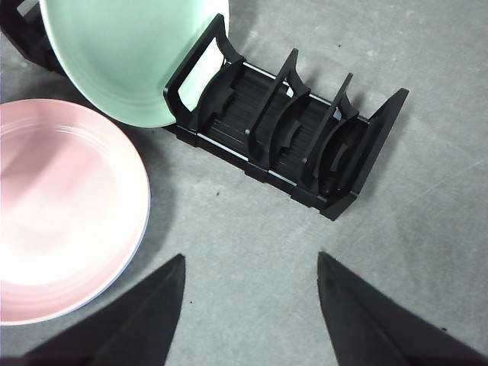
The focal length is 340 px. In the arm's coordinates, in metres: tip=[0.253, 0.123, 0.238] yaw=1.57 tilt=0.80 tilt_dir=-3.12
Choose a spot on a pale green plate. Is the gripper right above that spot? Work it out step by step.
Pale green plate: at (130, 53)
Going straight down, the gripper lands at: (254, 310)
Offset right in the image ~ -0.114 m
Offset up in the image ~ 0.217 m
Image right, in the arm's axes = (cos(yaw), sin(yaw)) = (cos(1.57), sin(1.57)) = (0.001, 1.000)
Image up, in the arm's axes = (-sin(yaw), cos(yaw)) = (-1.000, 0.001)
Move = offset right * image right + offset up * image up = -0.114 * (0.001, 1.000) + 0.217 * (-1.000, 0.001) = (-0.217, -0.114) m
Goal = tip + move = (0.253, 0.123) + (-0.217, -0.114) = (0.036, 0.009) m
Distance to move = sqrt((-0.217)**2 + (-0.114)**2) = 0.245 m
Lined up (within 0.02 m)? 0.245 >= 0.02, so no
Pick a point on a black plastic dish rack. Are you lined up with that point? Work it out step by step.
Black plastic dish rack: at (293, 140)
Going straight down, the gripper lands at: (254, 310)
Offset right in the image ~ 0.039 m
Offset up in the image ~ 0.152 m
Image right, in the arm's axes = (cos(yaw), sin(yaw)) = (cos(1.57), sin(1.57)) = (0.001, 1.000)
Image up, in the arm's axes = (-sin(yaw), cos(yaw)) = (-1.000, 0.001)
Move = offset right * image right + offset up * image up = 0.039 * (0.001, 1.000) + 0.152 * (-1.000, 0.001) = (-0.152, 0.039) m
Goal = tip + move = (0.253, 0.123) + (-0.152, 0.039) = (0.101, 0.162) m
Distance to move = sqrt((-0.152)**2 + 0.039**2) = 0.157 m
Lined up (within 0.02 m)? 0.157 >= 0.02, so no
